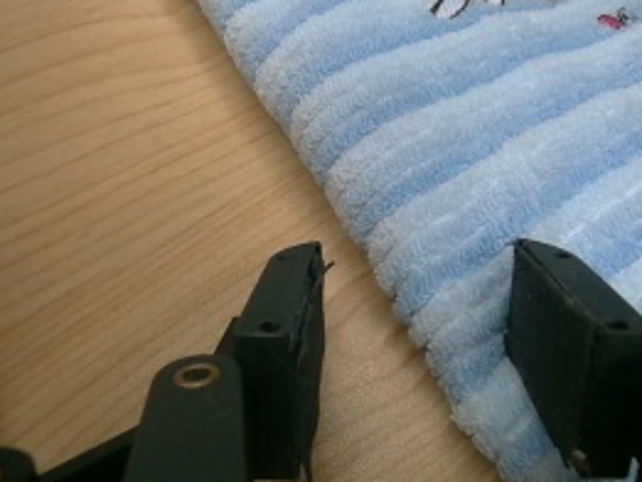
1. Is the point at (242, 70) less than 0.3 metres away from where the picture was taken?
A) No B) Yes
B)
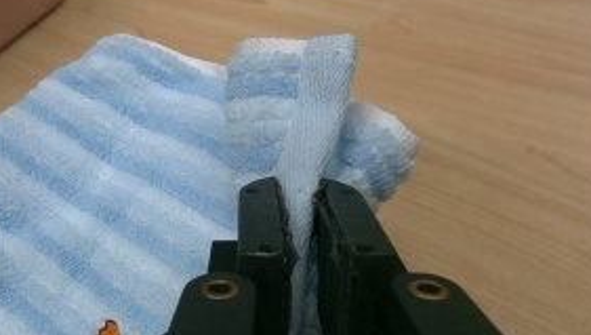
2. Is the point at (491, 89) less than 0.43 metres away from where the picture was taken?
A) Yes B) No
A)
